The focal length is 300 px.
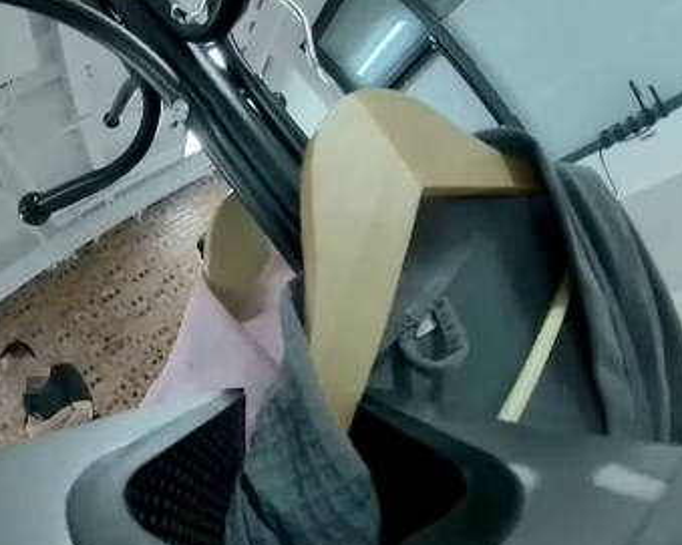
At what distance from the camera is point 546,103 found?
1.66m

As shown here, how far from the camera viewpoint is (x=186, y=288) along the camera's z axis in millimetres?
2670

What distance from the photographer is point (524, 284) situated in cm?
13.9

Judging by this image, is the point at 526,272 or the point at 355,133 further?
the point at 526,272

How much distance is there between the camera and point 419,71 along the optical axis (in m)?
1.98

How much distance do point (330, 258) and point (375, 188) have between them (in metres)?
0.03

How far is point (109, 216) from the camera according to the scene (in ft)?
7.59

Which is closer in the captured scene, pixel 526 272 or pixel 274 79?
pixel 526 272

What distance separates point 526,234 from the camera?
5.47 inches

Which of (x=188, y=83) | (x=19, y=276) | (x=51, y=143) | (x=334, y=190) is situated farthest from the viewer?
(x=19, y=276)

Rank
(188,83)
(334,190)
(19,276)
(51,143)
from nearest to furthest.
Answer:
1. (334,190)
2. (188,83)
3. (51,143)
4. (19,276)

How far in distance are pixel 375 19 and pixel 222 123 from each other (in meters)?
2.64

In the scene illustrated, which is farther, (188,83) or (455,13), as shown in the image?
(455,13)

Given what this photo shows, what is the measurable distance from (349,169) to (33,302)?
323.2 centimetres

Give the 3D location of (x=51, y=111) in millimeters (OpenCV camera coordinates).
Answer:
(-1815, -1006, 1239)

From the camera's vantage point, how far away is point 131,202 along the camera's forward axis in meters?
2.46

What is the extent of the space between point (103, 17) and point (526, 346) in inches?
10.62

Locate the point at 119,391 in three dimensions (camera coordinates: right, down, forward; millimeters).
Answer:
(-1894, 1094, 2169)

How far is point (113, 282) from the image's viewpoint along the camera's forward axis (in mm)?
2313

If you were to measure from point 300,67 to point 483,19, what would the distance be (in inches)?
59.32

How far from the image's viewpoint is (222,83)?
12.4cm

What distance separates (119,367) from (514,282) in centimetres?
300.8

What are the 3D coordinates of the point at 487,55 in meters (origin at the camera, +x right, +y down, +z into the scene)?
(1.028, -1.415, 1.670)
